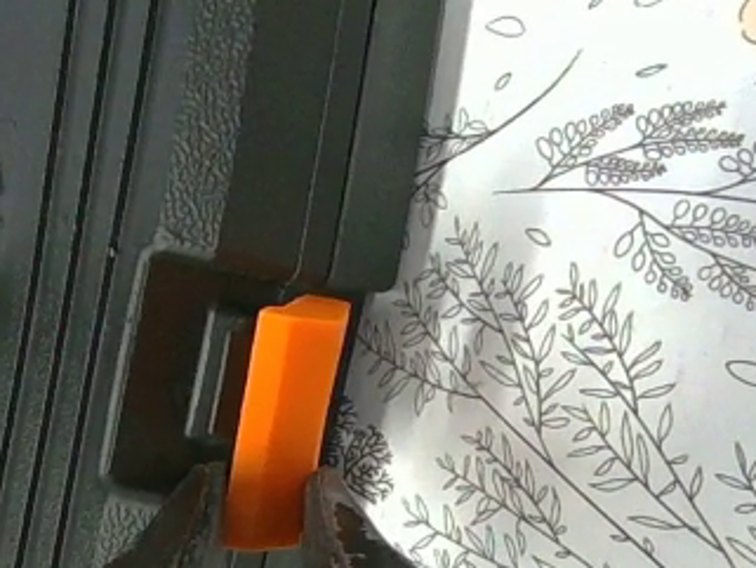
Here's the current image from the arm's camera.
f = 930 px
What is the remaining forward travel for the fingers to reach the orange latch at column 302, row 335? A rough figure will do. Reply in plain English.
Along where the gripper points, the separation between its tips and the orange latch at column 302, row 335 is 0.02 m.
